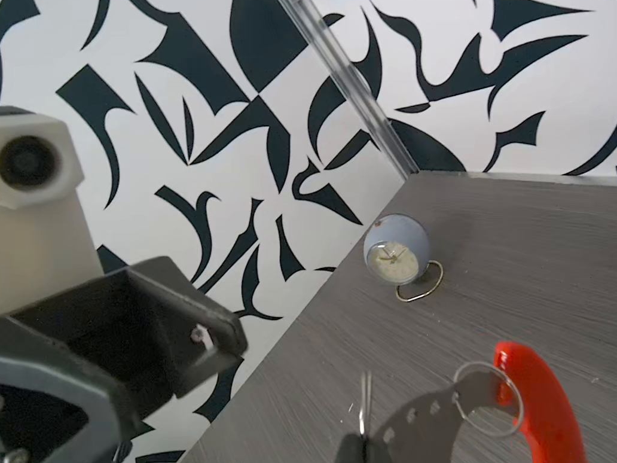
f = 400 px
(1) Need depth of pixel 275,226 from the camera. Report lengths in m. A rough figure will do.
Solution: 0.76 m
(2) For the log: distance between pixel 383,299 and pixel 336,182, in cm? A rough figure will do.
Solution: 29 cm
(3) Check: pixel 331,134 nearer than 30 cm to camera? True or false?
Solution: False
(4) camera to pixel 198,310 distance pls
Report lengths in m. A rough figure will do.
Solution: 0.17 m
